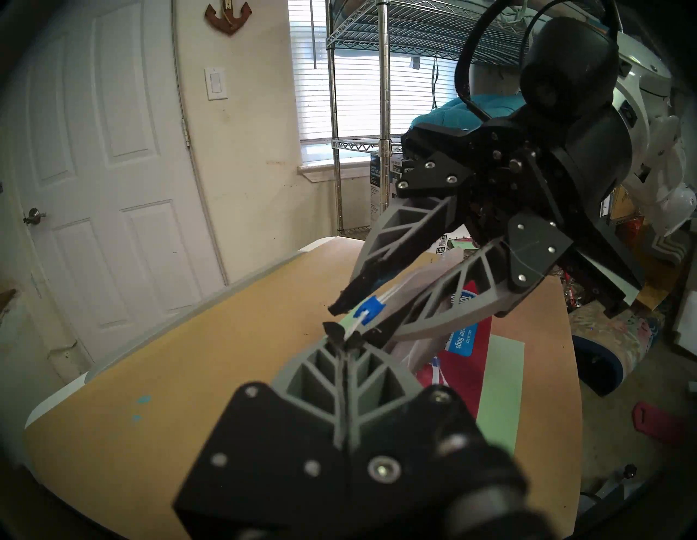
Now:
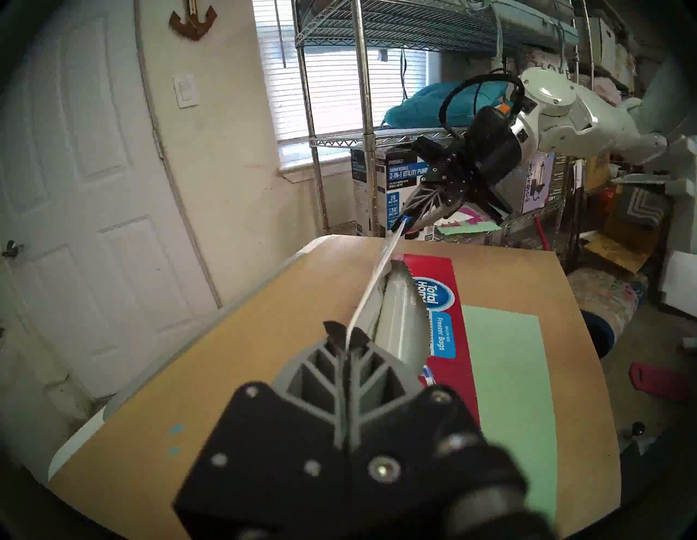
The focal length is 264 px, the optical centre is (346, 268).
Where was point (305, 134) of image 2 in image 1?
[329, 135]
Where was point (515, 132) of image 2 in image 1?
moved
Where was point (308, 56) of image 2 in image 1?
[338, 58]
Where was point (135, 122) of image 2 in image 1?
[165, 109]
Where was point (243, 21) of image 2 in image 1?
[276, 20]
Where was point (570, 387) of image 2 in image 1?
[541, 423]
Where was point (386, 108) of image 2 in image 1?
[413, 115]
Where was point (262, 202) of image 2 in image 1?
[280, 198]
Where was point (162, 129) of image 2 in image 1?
[190, 118]
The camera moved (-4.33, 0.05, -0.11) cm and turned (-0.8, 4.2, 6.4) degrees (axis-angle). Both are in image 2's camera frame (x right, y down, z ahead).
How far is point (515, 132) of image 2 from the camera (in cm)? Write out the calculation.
In image 1: it moved, so can't triangulate
Depth ≈ 27.5 cm
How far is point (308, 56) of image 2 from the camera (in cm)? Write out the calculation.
In image 1: (338, 58)
Lens distortion: too large to triangulate
Depth ≈ 96.7 cm
